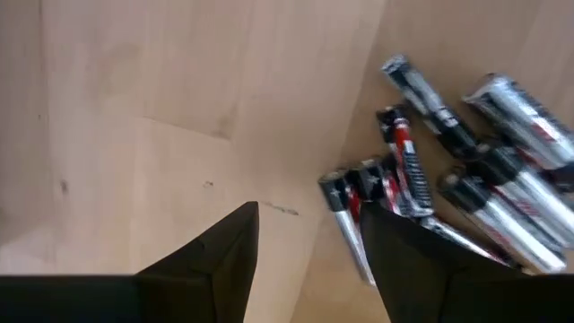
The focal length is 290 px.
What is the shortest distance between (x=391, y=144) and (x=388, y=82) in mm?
22

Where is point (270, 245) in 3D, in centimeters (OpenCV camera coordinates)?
(-0.9, 3.7, 13.5)

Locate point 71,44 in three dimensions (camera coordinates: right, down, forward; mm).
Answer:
(-95, -52, 125)

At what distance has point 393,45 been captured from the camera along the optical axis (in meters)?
0.10

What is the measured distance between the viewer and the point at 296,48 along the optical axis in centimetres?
10.8

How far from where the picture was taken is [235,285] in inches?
2.92

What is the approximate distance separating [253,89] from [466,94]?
0.254 feet

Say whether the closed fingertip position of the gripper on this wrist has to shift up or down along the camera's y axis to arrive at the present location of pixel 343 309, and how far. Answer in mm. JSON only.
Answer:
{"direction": "down", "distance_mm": 50}

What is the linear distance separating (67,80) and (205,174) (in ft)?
0.25

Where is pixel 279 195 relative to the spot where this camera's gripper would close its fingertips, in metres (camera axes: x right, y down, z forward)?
(-0.014, -0.006, 0.017)

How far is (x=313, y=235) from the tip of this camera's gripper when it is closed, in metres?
0.02

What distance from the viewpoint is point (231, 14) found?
109 millimetres

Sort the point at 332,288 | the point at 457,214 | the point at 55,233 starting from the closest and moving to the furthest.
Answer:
the point at 457,214, the point at 332,288, the point at 55,233

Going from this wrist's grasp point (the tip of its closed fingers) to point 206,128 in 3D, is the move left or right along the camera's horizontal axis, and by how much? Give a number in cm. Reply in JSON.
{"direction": "left", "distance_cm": 4.5}

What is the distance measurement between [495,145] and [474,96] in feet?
0.06

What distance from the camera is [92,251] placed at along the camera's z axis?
0.519 ft

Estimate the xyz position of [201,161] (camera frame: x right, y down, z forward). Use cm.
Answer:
(-3.9, -0.1, 12.9)

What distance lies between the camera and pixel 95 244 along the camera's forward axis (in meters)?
0.16

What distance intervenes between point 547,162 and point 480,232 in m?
0.04

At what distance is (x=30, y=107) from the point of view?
0.14 metres

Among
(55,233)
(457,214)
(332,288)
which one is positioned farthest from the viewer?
(55,233)

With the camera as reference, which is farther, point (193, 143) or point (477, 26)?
point (193, 143)

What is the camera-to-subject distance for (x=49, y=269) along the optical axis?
169mm

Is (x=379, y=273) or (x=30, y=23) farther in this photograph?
(x=30, y=23)

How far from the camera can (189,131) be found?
126 mm

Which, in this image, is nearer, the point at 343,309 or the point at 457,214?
the point at 457,214
